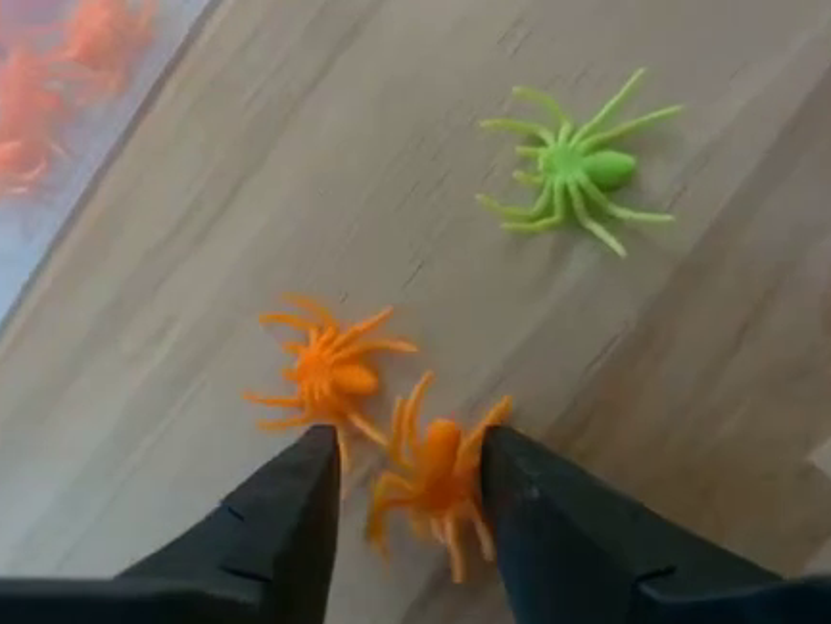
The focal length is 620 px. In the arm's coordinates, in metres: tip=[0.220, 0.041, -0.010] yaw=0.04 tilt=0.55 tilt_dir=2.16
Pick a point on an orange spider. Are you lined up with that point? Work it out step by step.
Orange spider: at (430, 479)
Where the gripper would land: (426, 458)
Error right in the picture ≈ 0.001 m
Error up in the picture ≈ -0.004 m
Picture right, in the arm's axes = (cos(yaw), sin(yaw)) = (cos(0.04), sin(0.04)) = (0.999, 0.040)
Picture up, in the arm's axes = (-sin(yaw), cos(yaw)) = (-0.040, 0.999)
Move = error right · picture right + error up · picture up = 0.001 · (0.999, 0.040) + (-0.004) · (-0.040, 0.999) = (0.001, -0.004) m
New position = tip + move = (0.220, 0.041) + (0.001, -0.004) = (0.221, 0.037) m
Distance to move = √(0.001² + (-0.004)²) = 0.004 m
Lined up (within 0.02 m)? 0.004 < 0.02, so yes
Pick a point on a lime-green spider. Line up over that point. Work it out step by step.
Lime-green spider: at (578, 171)
Where the gripper would land: (426, 458)
Error right in the picture ≈ 0.028 m
Error up in the picture ≈ 0.049 m
Picture right, in the arm's axes = (cos(yaw), sin(yaw)) = (cos(0.04), sin(0.04)) = (0.999, 0.040)
Picture up, in the arm's axes = (-sin(yaw), cos(yaw)) = (-0.040, 0.999)
Move = error right · picture right + error up · picture up = 0.028 · (0.999, 0.040) + 0.049 · (-0.040, 0.999) = (0.026, 0.050) m
New position = tip + move = (0.220, 0.041) + (0.026, 0.050) = (0.246, 0.091) m
Distance to move = √(0.026² + 0.050²) = 0.056 m
Lined up before the move (within 0.02 m)? 0.056 ≥ 0.02, so no
